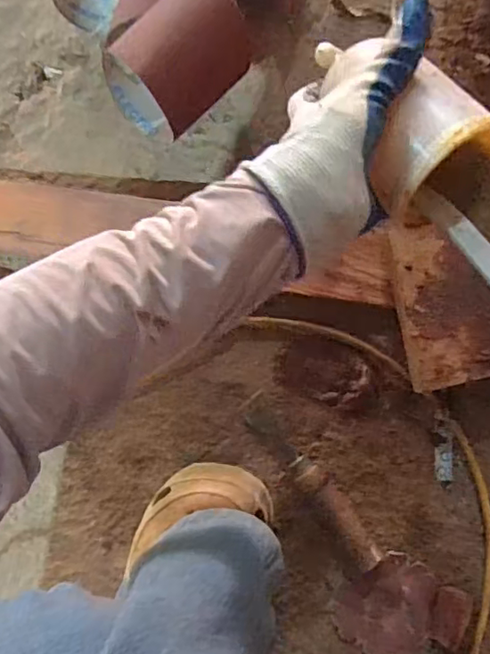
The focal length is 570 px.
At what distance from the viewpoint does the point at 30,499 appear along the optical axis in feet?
1.873

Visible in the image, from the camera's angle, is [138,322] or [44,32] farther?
[44,32]

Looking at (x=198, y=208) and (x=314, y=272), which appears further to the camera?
(x=314, y=272)

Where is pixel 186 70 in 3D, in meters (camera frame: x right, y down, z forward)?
(-0.045, -0.199, 0.474)

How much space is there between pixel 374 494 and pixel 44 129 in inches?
18.92

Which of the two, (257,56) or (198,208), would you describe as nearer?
(198,208)

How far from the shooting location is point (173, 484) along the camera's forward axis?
20.05 inches

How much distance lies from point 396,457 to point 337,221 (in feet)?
0.972

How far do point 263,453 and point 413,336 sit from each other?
0.181 meters

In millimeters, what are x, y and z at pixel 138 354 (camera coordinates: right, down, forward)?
(-53, 15, 292)

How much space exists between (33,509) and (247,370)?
25.9cm

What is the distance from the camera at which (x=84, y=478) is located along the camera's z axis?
0.565 m

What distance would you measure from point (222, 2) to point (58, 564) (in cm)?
52.7

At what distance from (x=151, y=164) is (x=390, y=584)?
45.7 cm

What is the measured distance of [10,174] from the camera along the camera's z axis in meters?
0.595

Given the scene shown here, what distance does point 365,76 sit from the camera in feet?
1.069

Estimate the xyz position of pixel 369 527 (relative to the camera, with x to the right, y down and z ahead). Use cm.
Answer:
(11.8, 19.1, 51.8)

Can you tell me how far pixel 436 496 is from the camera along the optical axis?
511mm

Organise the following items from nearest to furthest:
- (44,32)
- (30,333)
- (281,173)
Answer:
1. (30,333)
2. (281,173)
3. (44,32)

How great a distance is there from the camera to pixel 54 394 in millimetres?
282

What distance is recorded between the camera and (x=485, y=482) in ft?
1.623

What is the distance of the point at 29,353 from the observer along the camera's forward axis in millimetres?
268

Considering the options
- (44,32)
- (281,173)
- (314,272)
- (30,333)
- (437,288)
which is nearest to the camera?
(30,333)
